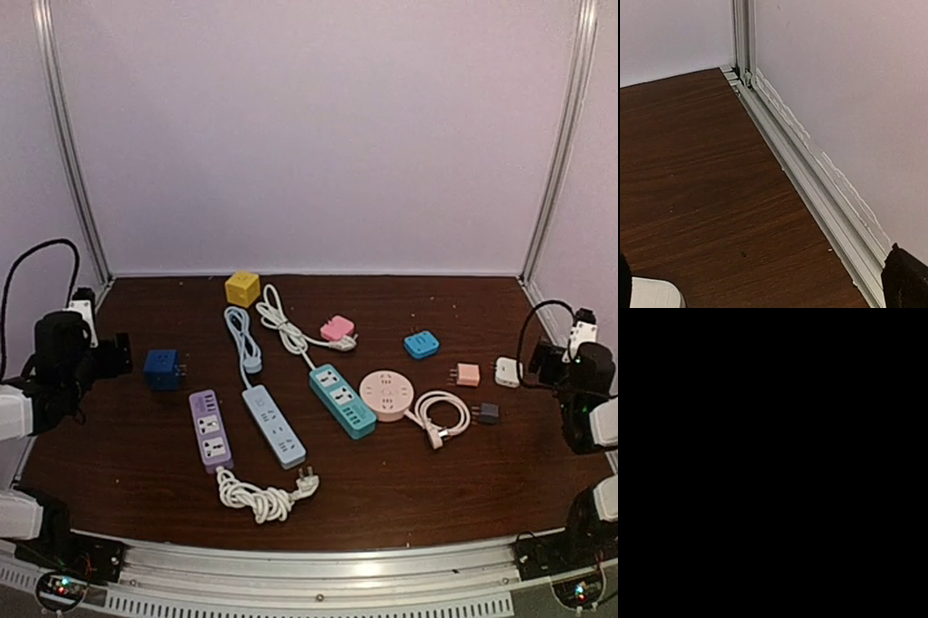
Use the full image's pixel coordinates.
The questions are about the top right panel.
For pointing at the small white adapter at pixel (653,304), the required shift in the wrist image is down.
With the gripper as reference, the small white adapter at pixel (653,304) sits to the left.
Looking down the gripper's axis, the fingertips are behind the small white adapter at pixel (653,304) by 3.6 centimeters.
